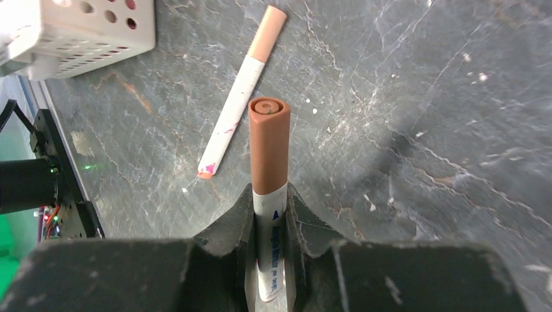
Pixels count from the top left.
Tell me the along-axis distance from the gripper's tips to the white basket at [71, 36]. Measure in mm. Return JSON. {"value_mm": 102}
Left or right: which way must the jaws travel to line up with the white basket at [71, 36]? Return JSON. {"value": "left"}
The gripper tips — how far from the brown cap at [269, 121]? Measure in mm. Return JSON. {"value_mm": 77}
